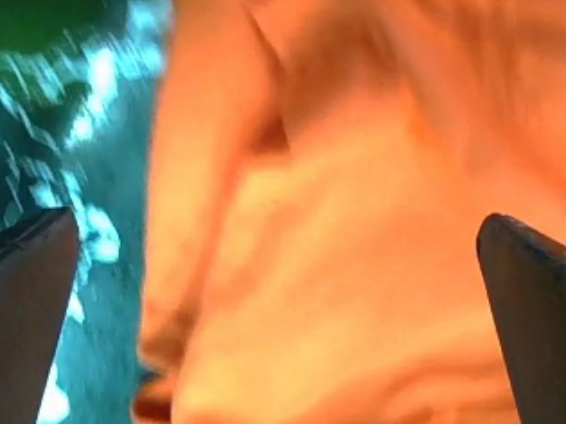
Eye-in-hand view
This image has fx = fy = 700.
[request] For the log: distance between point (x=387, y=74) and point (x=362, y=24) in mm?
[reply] around 15 millimetres
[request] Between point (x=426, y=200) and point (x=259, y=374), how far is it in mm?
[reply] around 80 millimetres
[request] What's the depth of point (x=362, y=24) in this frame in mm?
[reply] around 171 millimetres
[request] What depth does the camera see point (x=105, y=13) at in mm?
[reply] around 181 millimetres
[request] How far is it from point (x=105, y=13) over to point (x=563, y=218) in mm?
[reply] around 135 millimetres
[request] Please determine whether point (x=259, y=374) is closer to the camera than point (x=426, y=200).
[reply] no
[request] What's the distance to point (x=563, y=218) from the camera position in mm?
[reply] around 190 millimetres
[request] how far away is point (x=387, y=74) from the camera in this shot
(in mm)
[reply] around 176 millimetres
